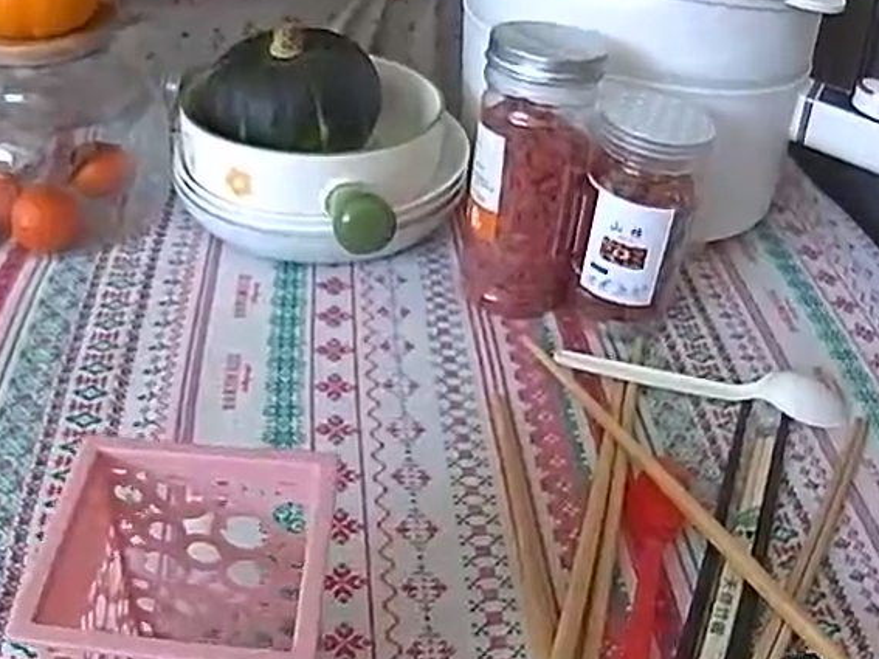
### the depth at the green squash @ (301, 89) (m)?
0.494 m

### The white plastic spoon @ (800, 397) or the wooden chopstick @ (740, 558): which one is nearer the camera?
the wooden chopstick

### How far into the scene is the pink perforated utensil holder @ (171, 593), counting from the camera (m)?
0.314 m

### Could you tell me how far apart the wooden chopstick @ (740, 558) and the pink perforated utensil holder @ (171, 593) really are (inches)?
8.7 in

